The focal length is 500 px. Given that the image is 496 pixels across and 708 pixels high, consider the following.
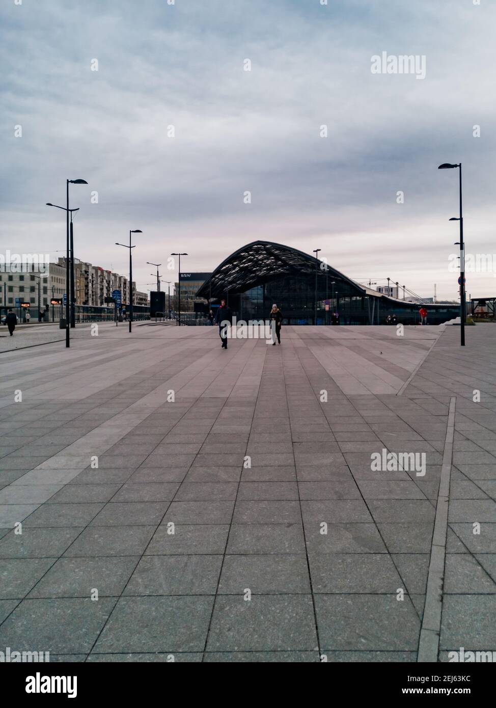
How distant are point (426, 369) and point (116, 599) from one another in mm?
13594

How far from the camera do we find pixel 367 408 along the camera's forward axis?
31.0 feet

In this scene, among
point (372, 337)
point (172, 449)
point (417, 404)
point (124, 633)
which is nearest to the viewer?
point (124, 633)

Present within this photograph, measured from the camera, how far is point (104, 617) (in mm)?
3088

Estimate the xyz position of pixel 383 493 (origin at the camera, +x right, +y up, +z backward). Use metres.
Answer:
(1.38, -1.42, -5.10)

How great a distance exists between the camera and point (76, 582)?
348 centimetres

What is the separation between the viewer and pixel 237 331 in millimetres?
37219

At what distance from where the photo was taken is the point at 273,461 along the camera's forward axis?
6.19 metres

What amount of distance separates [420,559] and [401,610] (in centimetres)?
72

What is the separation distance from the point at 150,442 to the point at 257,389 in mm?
4660

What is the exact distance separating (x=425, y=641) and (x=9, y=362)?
59.0 feet

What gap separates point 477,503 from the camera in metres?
4.83

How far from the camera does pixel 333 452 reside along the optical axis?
6.59 metres

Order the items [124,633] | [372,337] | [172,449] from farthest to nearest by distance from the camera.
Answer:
1. [372,337]
2. [172,449]
3. [124,633]

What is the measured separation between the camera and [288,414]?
8.90m

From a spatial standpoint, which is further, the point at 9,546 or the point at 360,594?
the point at 9,546

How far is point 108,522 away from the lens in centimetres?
446

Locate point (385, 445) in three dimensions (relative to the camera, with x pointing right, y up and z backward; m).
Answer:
(1.88, -1.26, -6.84)

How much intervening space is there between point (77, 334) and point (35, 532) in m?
33.0

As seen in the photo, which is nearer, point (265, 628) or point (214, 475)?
point (265, 628)

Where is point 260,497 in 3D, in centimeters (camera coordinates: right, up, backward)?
(12, -144, -500)
